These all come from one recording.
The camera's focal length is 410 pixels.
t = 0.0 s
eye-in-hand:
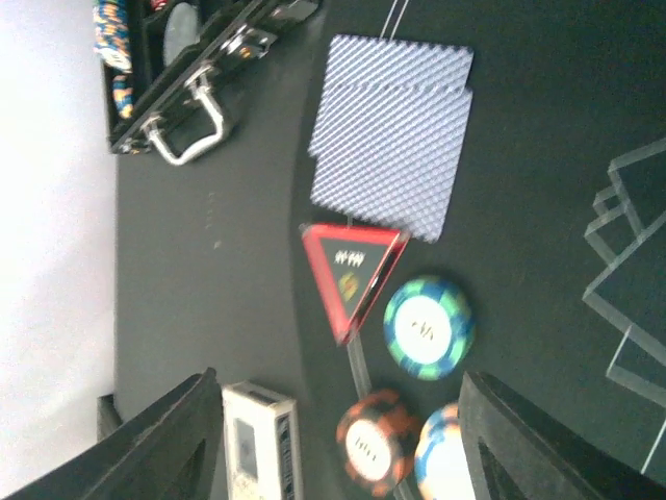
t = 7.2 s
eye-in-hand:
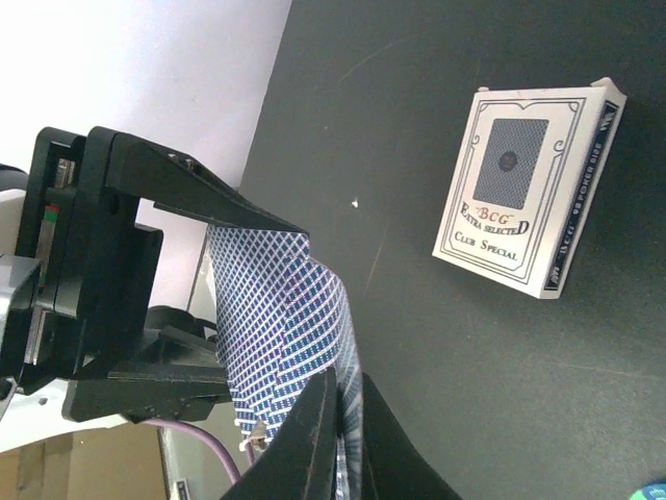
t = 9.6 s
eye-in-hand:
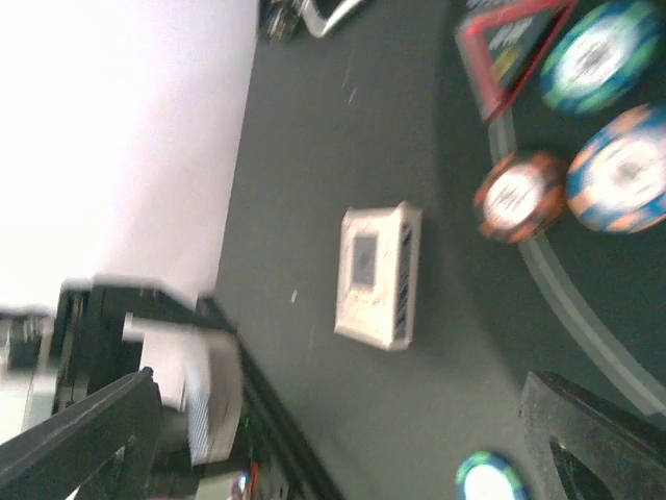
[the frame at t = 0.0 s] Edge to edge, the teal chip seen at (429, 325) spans 1.5 inches.
